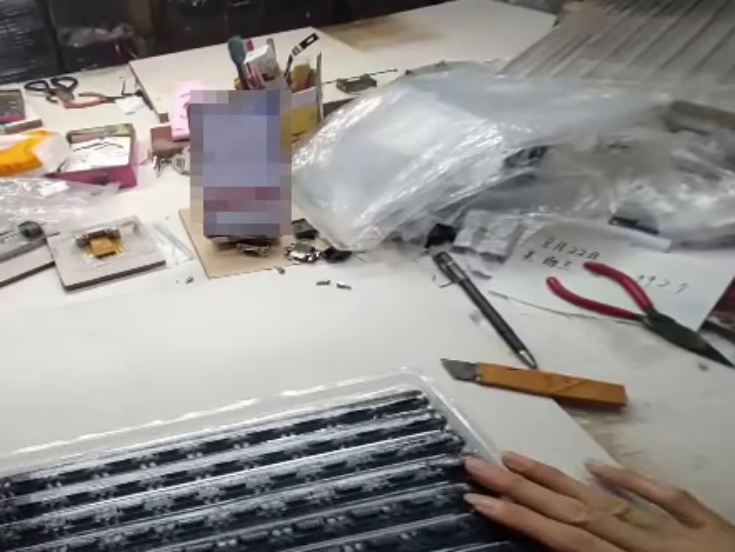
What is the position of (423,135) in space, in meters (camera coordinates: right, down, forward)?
(0.042, -0.172, 0.554)

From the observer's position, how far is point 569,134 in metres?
0.54

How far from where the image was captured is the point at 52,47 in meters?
2.08

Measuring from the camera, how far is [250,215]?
48.1 centimetres

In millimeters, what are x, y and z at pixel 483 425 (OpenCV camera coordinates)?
(66, 126, 378)

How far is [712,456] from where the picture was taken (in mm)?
404

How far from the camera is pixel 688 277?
1.719 feet

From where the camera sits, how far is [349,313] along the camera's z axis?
0.46m

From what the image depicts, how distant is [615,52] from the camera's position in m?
0.57

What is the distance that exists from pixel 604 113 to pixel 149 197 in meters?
0.42

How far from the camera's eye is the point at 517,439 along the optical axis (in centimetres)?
37.2

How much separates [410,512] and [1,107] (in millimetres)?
956

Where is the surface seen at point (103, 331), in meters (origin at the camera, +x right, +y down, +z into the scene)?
(-0.211, 0.061, 0.393)

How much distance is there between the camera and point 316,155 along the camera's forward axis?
604 millimetres
